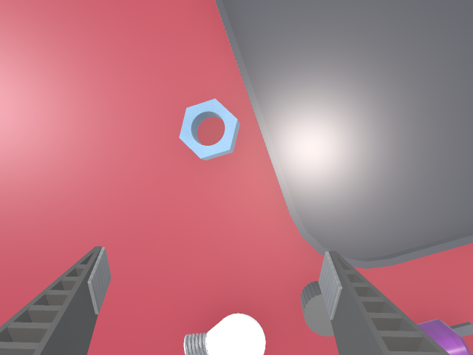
the bulb distance (gripper tips): 0.126 m
fingertip offset to the tray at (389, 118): right 0.121 m, up 0.005 m, forward 0.139 m
alignment offset from the tool axis to the cap: right 0.065 m, down 0.093 m
required vertical TCP shift to the point at (182, 333), wrist frame: down 0.149 m
